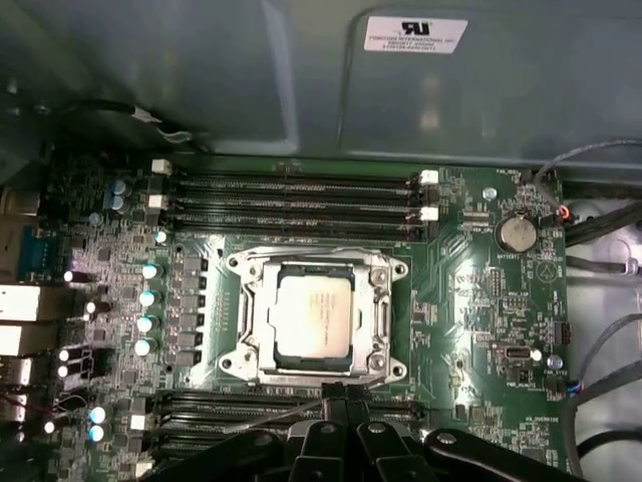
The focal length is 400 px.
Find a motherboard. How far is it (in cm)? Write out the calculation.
Pixel: (235, 283)
Edge pixels: (65, 317), (566, 317)
Size in pixels = 566 - 65 = 501 px
Actual size ≈ 28.2 cm
Depth = focal length * actual size / size in pixels = 400 * 28.2 / 501 = 22.5 cm
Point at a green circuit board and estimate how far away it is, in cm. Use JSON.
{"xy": [479, 336], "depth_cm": 22.1}
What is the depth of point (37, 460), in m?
0.212
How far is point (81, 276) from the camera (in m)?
0.220
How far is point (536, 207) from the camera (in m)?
0.231
